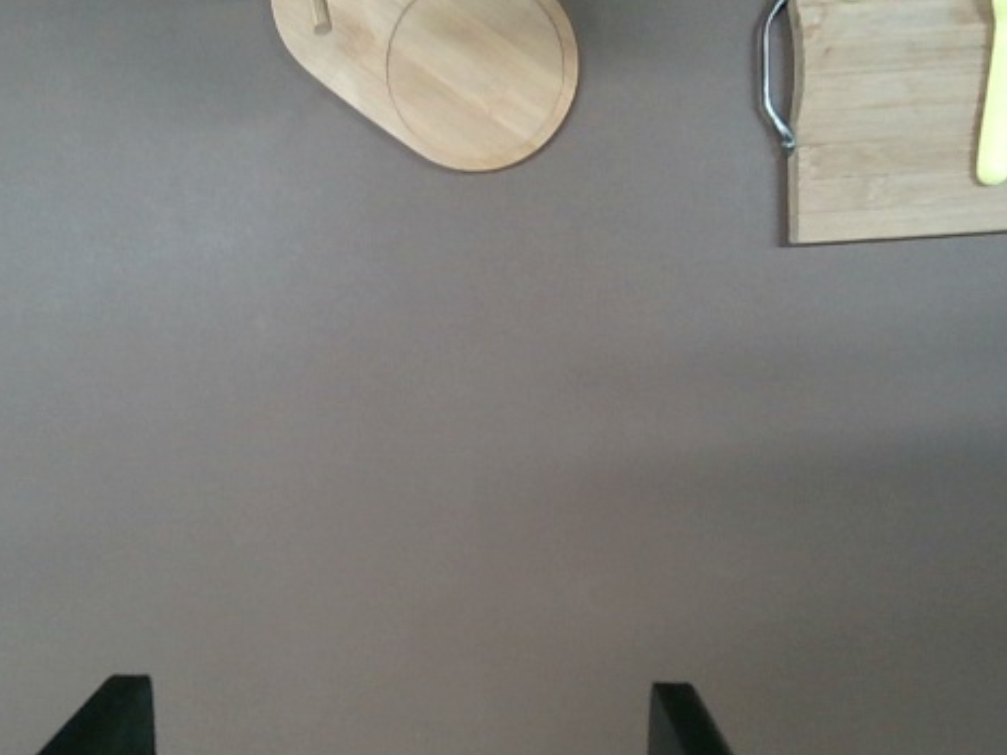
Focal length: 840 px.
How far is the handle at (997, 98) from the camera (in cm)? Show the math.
Physical size ≈ 10.4 cm
Edge pixels: (993, 185), (1001, 23)
Size in the image = √((1001 − 993)² + (185 − 23)²) = 162 px
Depth = focal length × physical size ÷ size in the image = 840 × 10.4 ÷ 162 = 53.9 cm
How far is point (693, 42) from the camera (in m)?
0.569
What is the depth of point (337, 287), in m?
0.595
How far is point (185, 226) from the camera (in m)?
0.588
